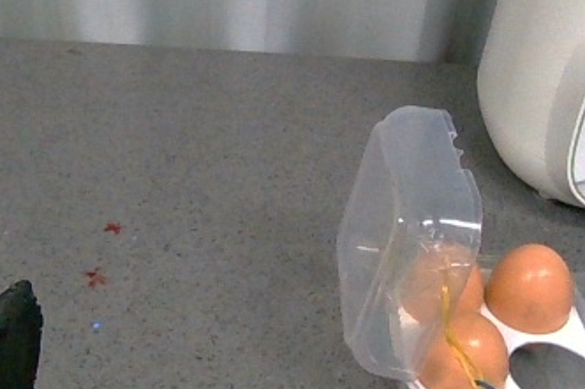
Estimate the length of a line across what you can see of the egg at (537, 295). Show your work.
Actual size ≈ 4.1 cm
Endpoints: (502, 260), (564, 322)
Size in pixels = √((564 - 502)² + (322 - 260)²) = 88 px
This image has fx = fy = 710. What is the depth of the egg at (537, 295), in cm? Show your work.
Depth = focal length · actual size / size in pixels = 710 · 4.1 / 88 = 33.1 cm
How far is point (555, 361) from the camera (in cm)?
33.2
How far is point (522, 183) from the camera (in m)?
0.518
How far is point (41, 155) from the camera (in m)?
0.522
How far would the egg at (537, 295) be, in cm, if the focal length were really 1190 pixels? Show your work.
Depth = focal length · actual size / size in pixels = 1190 · 4.1 / 88 = 55.4 cm
